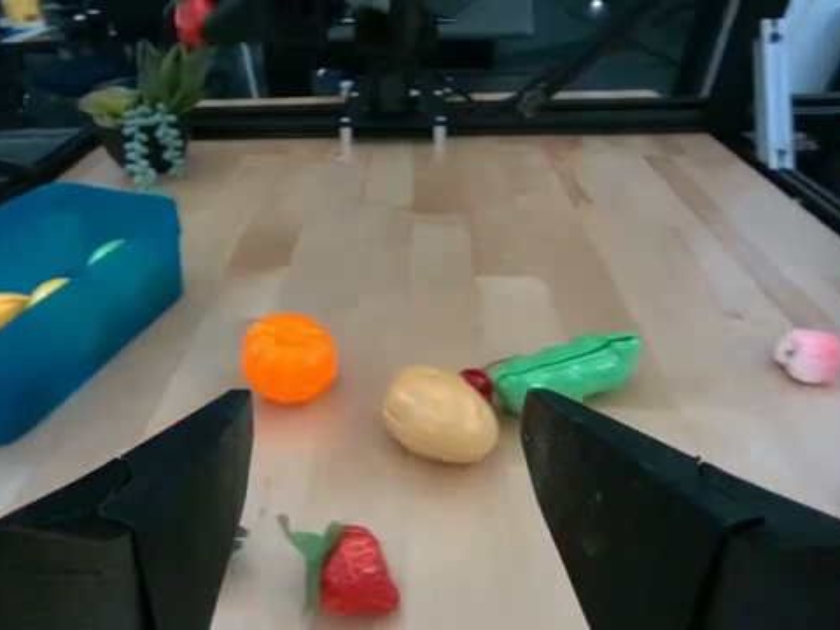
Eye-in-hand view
Q1. When the small red strawberry at (352,585) is spotted after the green pea pod during a straight side-to-side glance across the photo, toward which side, left or right, is the glance moving?
A1. left

Q2. Starting above the potato, does the gripper need to move left in the image to reach the green pea pod?
A2. no

